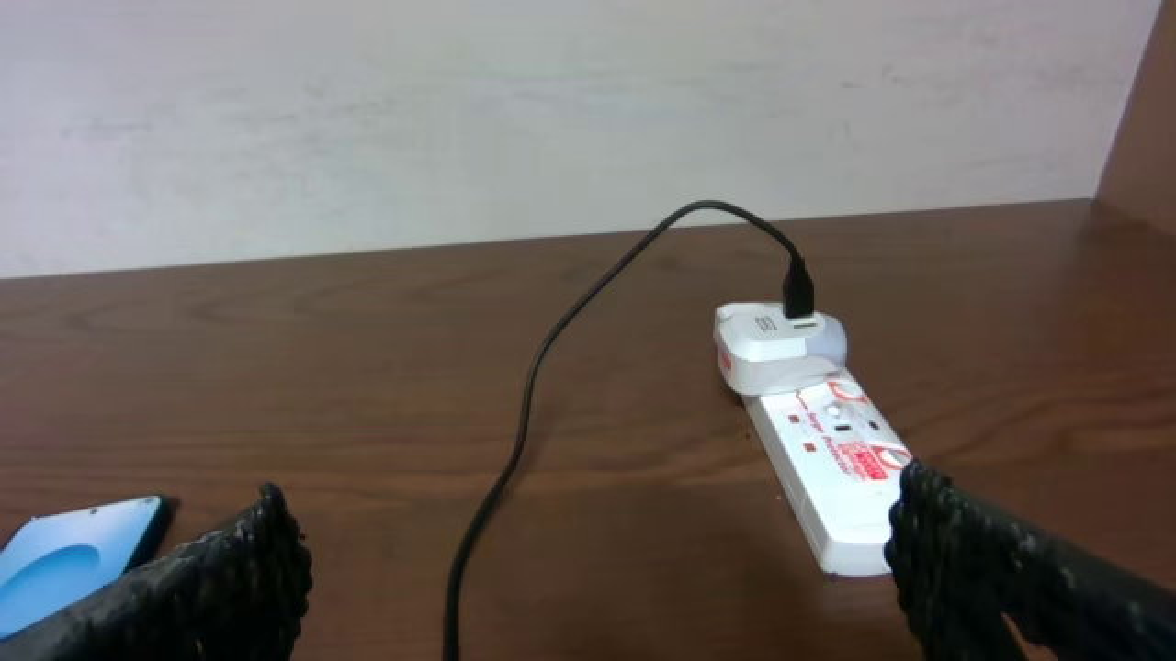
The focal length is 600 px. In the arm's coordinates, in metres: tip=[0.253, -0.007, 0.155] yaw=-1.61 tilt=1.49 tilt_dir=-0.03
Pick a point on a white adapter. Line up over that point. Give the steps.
White adapter: at (838, 456)
Going straight down, the gripper lands: below the image
Error right in the image ~ 0.119 m
Error up in the image ~ 0.162 m
Image right, in the arm's axes = (cos(yaw), sin(yaw)) = (cos(-1.61), sin(-1.61)) = (-0.039, -0.999)
Image up, in the arm's axes = (-sin(yaw), cos(yaw)) = (0.999, -0.039)
Move = error right * image right + error up * image up = 0.119 * (-0.039, -0.999) + 0.162 * (0.999, -0.039) = (0.157, -0.125) m
Goal = tip + move = (0.253, -0.007) + (0.157, -0.125) = (0.410, -0.132) m
Distance to move = sqrt(0.157**2 + (-0.125)**2) = 0.201 m
Lined up before moving (within 0.02 m)? 0.201 >= 0.02, so no
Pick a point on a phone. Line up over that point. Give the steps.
Phone: at (70, 551)
Going straight down, the gripper lands: below the image
Error right in the image ~ -0.268 m
Error up in the image ~ 0.136 m
Image right, in the arm's axes = (cos(yaw), sin(yaw)) = (cos(-1.61), sin(-1.61)) = (-0.039, -0.999)
Image up, in the arm's axes = (-sin(yaw), cos(yaw)) = (0.999, -0.039)
Move = error right * image right + error up * image up = -0.268 * (-0.039, -0.999) + 0.136 * (0.999, -0.039) = (0.146, 0.262) m
Goal = tip + move = (0.253, -0.007) + (0.146, 0.262) = (0.399, 0.255) m
Distance to move = sqrt(0.146**2 + 0.262**2) = 0.300 m
Lined up before moving (within 0.02 m)? 0.300 >= 0.02, so no
